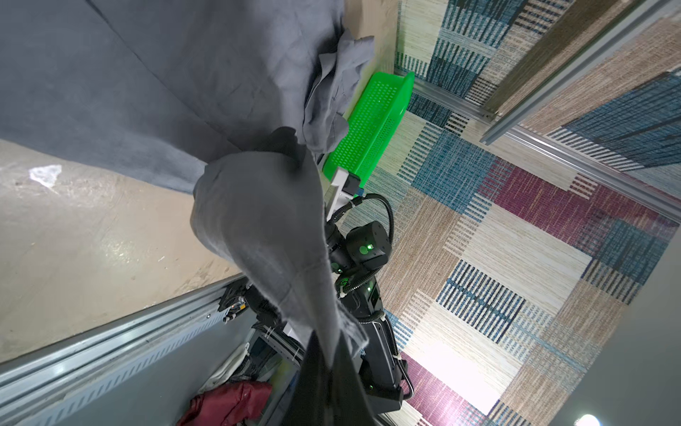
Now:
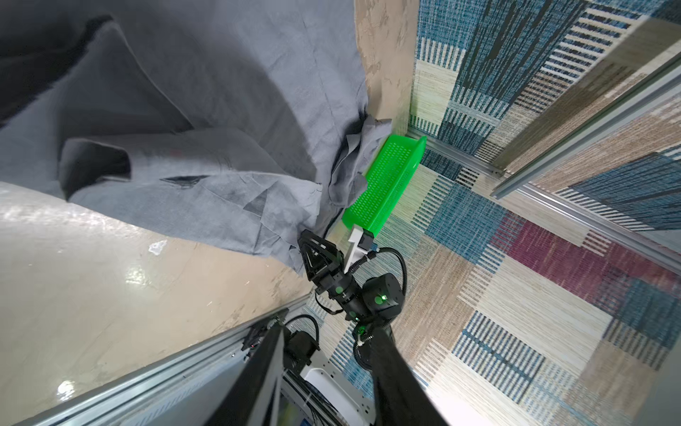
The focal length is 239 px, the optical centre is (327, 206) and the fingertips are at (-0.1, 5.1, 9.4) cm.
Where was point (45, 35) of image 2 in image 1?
out of view
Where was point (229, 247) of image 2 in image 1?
[169, 185]
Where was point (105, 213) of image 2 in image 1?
out of view
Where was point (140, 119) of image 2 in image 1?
out of view
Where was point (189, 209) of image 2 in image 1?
[82, 117]
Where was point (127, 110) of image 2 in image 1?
out of view
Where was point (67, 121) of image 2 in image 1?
out of view
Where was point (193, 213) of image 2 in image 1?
[91, 124]
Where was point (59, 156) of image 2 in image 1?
out of view
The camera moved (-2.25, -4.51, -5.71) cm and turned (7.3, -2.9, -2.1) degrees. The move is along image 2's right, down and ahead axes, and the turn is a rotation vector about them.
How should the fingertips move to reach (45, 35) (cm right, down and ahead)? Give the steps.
In image 1: out of view, so can't triangulate
Depth by eye ≈ 11.6 cm
Right of the camera ≈ -13.8 cm
Down from the camera ≈ -7.8 cm
Offset = (right, down, depth) - fingertips = (-13.8, -7.8, 11.6) - (-0.1, 5.1, 9.4) = (-13.7, -12.9, 2.2) cm
Between the fingers? no
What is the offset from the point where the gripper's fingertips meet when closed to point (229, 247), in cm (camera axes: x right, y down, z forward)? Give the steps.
In image 1: (169, 185)
Lens distortion: small
With the camera's turn undone = (169, 185) rotated by (-7.3, 2.9, 2.1) degrees = (187, 210)
Parallax in x = 187 - 229 = -42 px
Pixels from centre = 187 - 327 = -140 px
Depth = (focal length * move right - pixels from centre * move ahead) / parallax = (239 * (-2.25) - (-140) * (-5.71)) / (-42) = (-537.75 - 799.4) / (-42) = -1337.15 / (-42) = 31.8 cm
Right of the camera ≈ -13.0 cm
Down from the camera ≈ 5.2 cm
Offset = (right, down, depth) - fingertips = (-13.0, 5.2, 31.8) - (-0.1, 5.1, 9.4) = (-12.9, 0.1, 22.4) cm
Between the fingers? no
